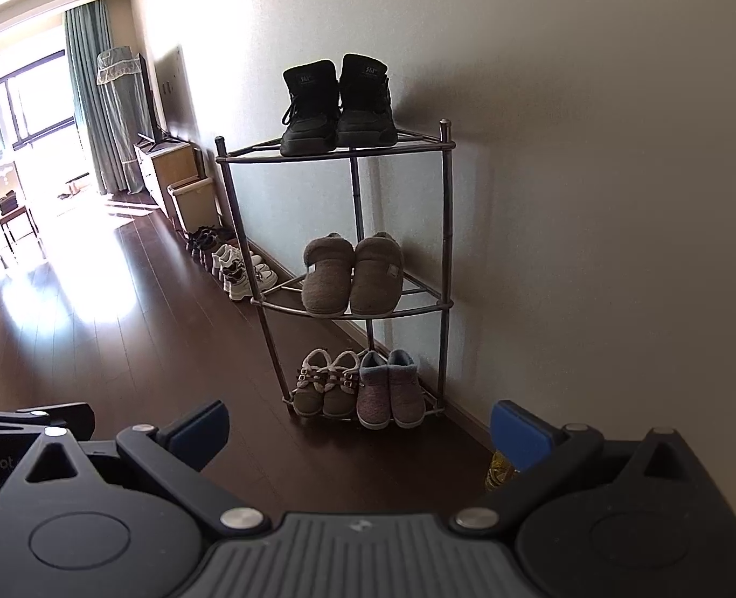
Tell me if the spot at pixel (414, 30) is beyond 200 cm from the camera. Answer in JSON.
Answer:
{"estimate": false}
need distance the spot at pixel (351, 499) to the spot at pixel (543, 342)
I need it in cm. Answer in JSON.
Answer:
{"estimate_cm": 65.1}
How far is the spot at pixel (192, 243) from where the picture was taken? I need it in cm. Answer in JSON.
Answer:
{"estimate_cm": 224.2}
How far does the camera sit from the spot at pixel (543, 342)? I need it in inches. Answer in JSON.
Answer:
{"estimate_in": 30.9}
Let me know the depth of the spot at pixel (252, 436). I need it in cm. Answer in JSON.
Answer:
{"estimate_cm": 120.5}
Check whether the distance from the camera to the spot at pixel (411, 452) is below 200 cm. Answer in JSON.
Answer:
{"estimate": true}
